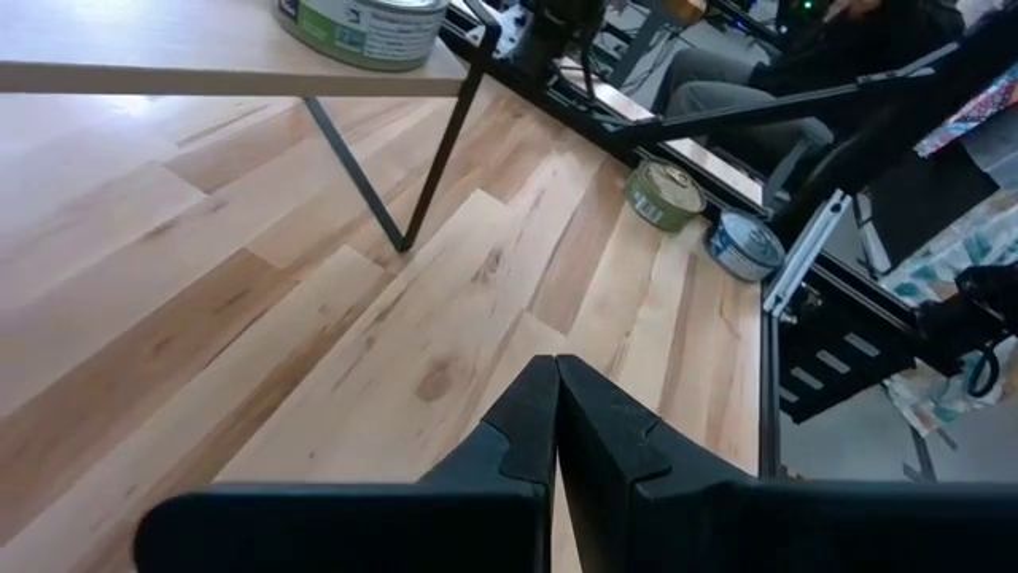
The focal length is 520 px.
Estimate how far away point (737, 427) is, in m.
0.42
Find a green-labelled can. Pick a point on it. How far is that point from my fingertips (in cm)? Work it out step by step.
Where the fingertips would meet: pixel (560, 381), depth: about 11.0 cm
Green-labelled can: pixel (665, 199), depth: about 55.2 cm
Forward = object depth - fingertip depth = 55.2 - 11.0 = 44.2 cm
Right of the fingertips: about 15.4 cm
Down from the fingertips: about -11.7 cm
Distance = sqrt(forward^2 + right^2 + down^2) = sqrt(44.2^2 + 15.4^2 + (-11.7)^2) = 48.2 cm
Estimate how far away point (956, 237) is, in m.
2.68
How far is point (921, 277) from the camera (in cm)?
275.5
